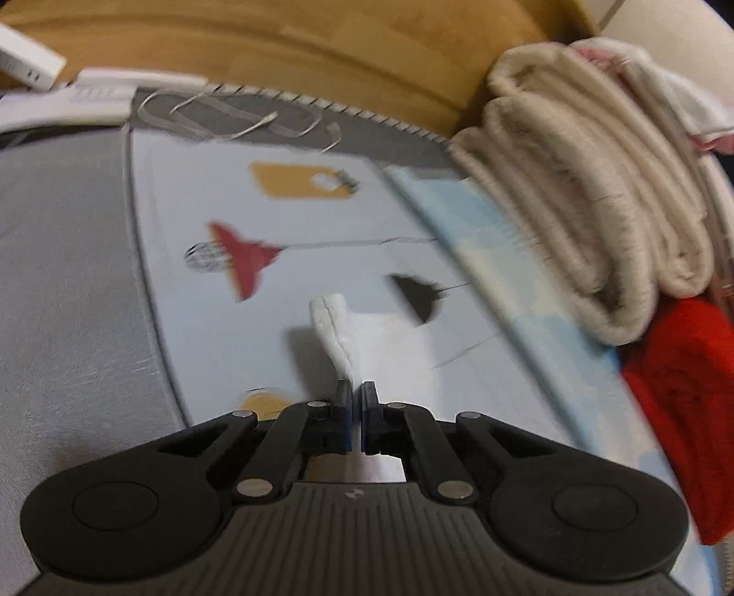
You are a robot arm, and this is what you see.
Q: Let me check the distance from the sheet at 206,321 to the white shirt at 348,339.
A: 3.7 inches
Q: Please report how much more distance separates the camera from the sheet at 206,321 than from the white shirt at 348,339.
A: 1.0 inches
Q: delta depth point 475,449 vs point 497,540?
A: 1.3 inches
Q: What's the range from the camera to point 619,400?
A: 17.0 inches
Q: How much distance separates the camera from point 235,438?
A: 3.1 inches
